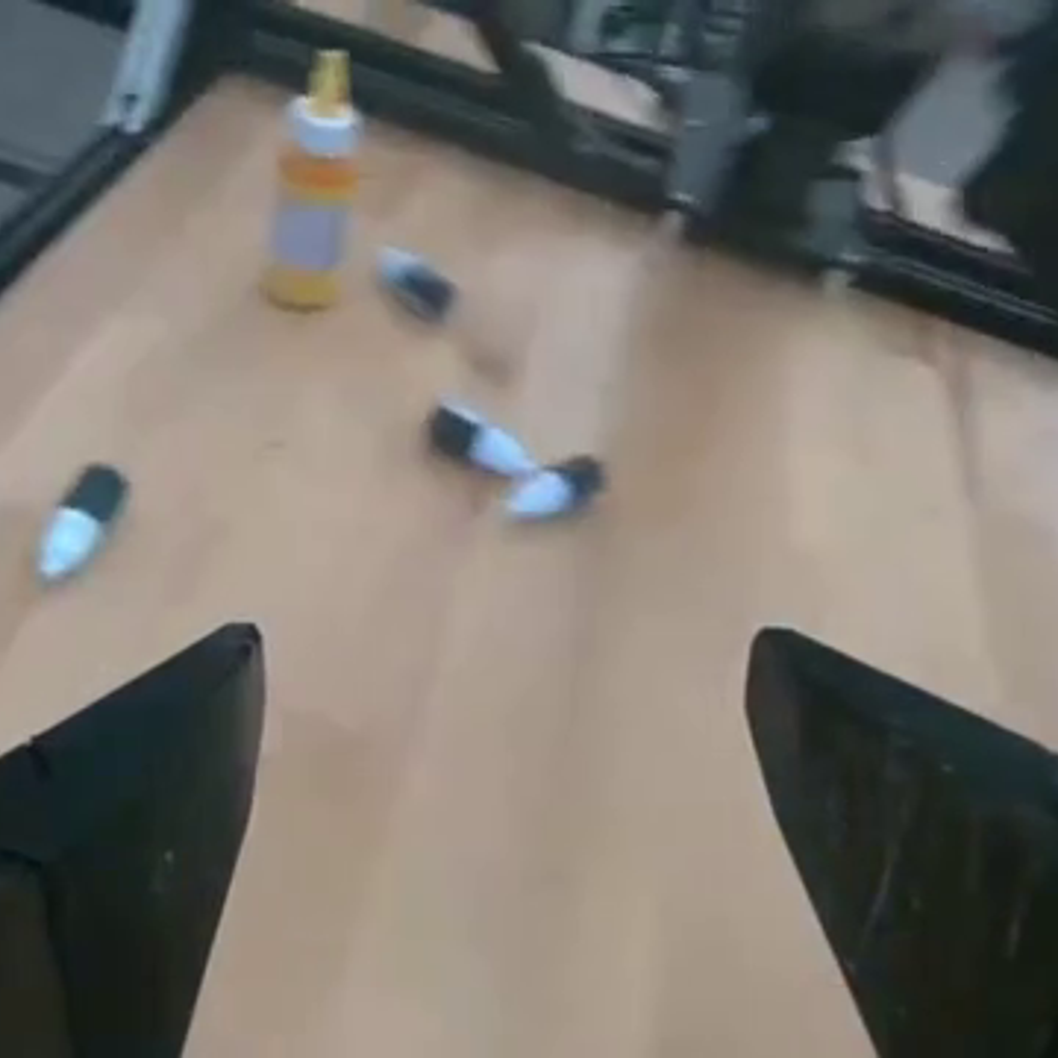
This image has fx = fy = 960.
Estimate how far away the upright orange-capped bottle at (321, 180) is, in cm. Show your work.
Physical size ≈ 3.7 cm
Edge pixels: (276, 174), (358, 185)
Size in the image = √((358 − 276)² + (185 − 174)²) = 83 px
Depth = focal length × physical size ÷ size in the image = 960 × 3.7 ÷ 83 = 42.8 cm
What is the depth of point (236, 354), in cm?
43.9
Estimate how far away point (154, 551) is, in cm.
35.9
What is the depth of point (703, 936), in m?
0.313
